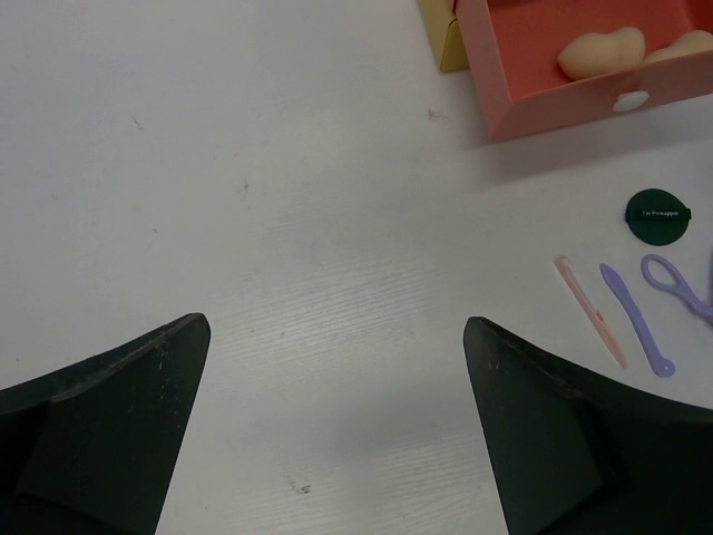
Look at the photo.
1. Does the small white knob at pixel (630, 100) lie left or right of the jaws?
right
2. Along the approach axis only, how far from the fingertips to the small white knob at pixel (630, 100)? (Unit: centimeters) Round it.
20
